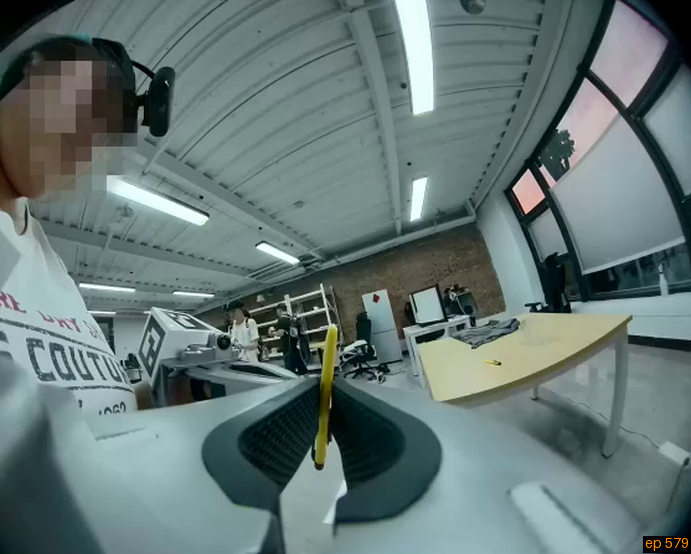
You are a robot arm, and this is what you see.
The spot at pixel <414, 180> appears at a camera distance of 2.24m.
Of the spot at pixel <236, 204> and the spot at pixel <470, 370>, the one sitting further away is the spot at pixel <236, 204>.
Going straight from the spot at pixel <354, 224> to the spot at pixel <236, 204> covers 2.30m.
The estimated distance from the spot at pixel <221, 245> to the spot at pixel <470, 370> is 3.86m.
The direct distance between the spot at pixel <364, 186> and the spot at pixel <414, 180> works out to 0.77m.
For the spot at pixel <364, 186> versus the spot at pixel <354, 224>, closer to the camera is the spot at pixel <364, 186>.
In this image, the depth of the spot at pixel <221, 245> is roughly 3.07m.
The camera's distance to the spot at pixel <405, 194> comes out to 3.11m.
